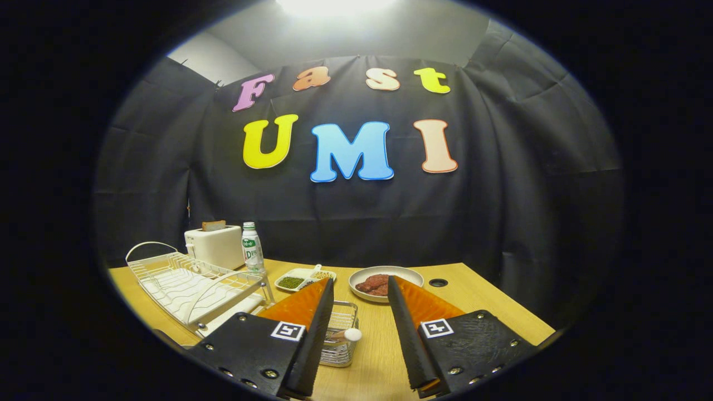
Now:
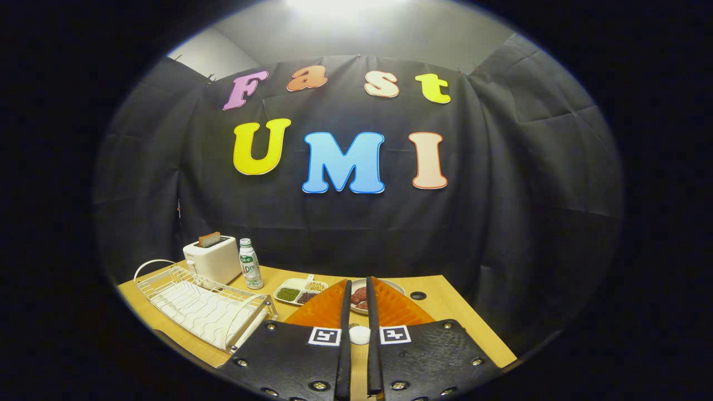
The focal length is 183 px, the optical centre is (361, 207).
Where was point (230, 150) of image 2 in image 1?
[240, 147]
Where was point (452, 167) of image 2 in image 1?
[460, 151]
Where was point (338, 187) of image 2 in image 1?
[347, 175]
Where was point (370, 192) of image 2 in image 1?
[380, 178]
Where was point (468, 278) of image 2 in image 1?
[493, 266]
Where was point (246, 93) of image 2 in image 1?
[254, 95]
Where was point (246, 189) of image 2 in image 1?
[255, 183]
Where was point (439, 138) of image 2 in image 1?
[443, 124]
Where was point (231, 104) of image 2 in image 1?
[240, 106]
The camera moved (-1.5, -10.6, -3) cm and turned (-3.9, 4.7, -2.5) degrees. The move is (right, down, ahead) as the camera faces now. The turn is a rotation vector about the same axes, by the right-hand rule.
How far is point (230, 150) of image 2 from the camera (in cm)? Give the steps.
Same point in image 1: (240, 147)
Lens distortion: too large to triangulate
Estimated depth: about 68.2 cm
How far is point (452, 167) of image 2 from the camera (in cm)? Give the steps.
Same point in image 1: (460, 151)
Lens distortion: too large to triangulate
Estimated depth: about 73.5 cm
